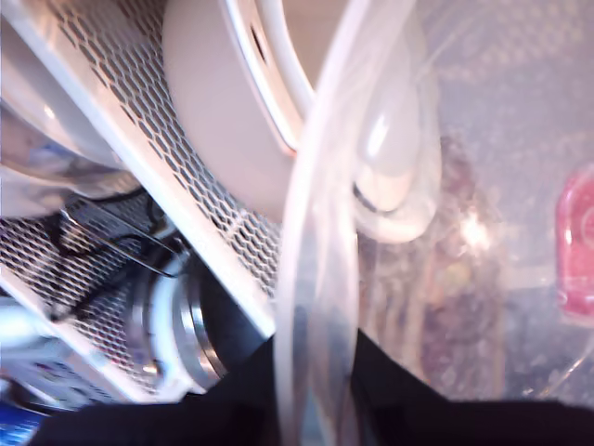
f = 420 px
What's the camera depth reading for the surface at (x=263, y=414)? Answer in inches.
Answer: About 2.9 inches.
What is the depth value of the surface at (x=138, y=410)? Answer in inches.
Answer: About 2.3 inches.
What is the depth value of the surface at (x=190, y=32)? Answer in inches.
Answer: About 8.5 inches.
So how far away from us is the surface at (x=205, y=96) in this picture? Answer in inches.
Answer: About 8.8 inches.
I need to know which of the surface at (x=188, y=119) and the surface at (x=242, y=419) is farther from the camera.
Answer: The surface at (x=188, y=119).
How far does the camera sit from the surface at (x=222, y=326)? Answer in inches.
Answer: About 19.9 inches.
